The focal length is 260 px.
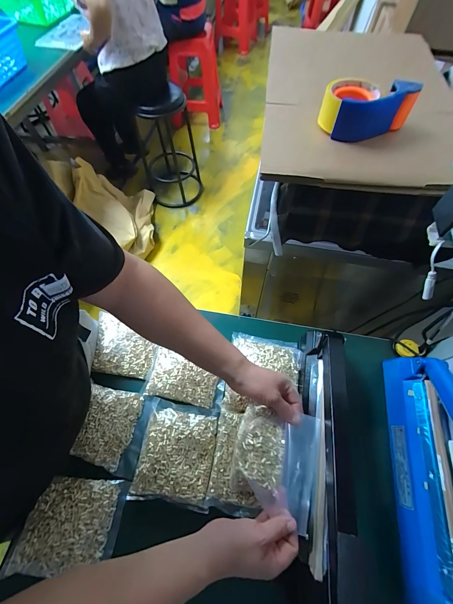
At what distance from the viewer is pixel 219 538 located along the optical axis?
13.16 inches

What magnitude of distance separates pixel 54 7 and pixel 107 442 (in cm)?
199.3

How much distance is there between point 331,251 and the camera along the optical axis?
583 millimetres

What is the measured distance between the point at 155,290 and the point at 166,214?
1.451 m

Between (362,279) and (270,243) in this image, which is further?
(362,279)

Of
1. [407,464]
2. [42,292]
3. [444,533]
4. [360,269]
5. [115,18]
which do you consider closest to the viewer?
[42,292]

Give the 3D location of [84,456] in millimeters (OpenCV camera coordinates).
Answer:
(-269, 293, 495)

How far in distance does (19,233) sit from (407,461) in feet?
2.123

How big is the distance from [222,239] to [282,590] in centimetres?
147.4

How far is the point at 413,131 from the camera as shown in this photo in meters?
0.439

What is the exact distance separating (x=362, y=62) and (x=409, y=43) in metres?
0.122

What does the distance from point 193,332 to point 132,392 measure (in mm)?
254

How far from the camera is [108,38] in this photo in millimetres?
1096

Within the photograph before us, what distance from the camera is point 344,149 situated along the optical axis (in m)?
0.440

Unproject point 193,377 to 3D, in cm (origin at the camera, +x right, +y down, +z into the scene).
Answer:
(-7.1, 16.4, 56.2)

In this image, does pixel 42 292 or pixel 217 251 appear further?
pixel 217 251

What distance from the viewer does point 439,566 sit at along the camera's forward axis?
0.384 metres

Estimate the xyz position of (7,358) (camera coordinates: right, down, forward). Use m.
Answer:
(-0.187, 0.048, 0.223)

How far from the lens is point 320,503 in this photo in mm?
411

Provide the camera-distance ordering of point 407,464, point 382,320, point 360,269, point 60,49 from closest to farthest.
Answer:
1. point 407,464
2. point 360,269
3. point 382,320
4. point 60,49

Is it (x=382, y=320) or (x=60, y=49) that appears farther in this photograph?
(x=60, y=49)

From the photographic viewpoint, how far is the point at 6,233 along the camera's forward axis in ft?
0.617

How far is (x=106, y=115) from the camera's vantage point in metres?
1.365
